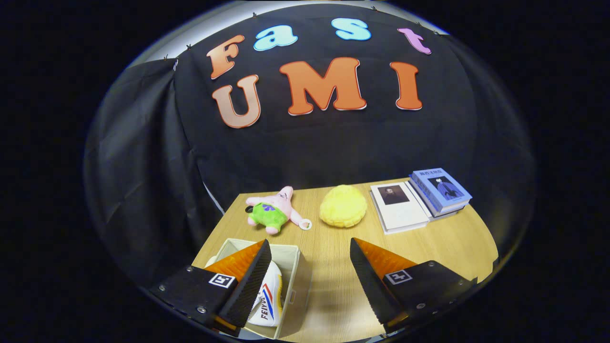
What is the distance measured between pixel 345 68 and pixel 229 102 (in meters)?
0.610

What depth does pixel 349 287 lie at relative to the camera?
0.964 ft

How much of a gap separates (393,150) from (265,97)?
2.320 feet

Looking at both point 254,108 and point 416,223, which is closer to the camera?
point 416,223

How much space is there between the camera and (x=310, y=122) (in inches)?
27.14

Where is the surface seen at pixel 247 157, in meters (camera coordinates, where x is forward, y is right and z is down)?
(0.816, -0.347, -0.133)

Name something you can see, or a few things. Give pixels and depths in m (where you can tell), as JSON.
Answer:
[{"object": "yellow plush", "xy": [343, 206], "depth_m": 0.465}, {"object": "open cream box", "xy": [291, 278], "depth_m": 0.207}, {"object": "pink star toy", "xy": [274, 212], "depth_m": 0.493}, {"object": "table", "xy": [452, 243]}, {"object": "white shoe", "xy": [269, 297]}]

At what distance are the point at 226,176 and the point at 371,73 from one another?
1040 millimetres

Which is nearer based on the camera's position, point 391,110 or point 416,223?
point 416,223

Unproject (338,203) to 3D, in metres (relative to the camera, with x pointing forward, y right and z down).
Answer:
(0.474, 0.087, 0.089)

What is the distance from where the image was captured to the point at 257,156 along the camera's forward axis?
0.808 metres

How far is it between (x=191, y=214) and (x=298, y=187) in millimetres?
738

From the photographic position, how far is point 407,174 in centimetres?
76.5

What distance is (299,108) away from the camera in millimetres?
659

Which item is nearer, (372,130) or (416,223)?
(416,223)

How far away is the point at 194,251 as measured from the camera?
28.61 inches

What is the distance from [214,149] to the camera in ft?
2.636

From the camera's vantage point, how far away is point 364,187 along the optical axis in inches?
27.29
